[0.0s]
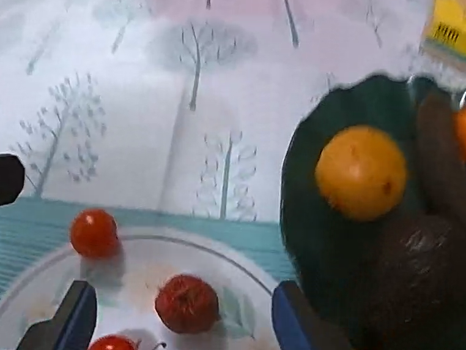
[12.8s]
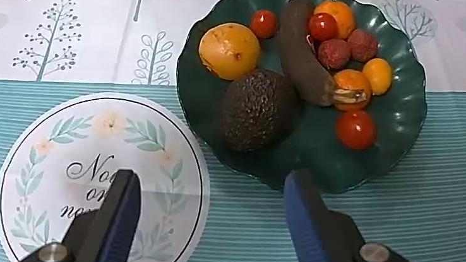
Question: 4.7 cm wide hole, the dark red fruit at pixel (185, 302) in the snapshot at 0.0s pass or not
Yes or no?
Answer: Yes

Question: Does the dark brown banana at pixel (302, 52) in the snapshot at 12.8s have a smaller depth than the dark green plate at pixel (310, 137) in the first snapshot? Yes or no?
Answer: No

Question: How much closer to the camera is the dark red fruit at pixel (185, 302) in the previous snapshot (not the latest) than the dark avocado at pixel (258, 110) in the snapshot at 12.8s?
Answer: 12.3 cm

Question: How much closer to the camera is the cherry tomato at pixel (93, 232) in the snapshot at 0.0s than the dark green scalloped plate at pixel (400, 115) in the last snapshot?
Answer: 12.1 cm

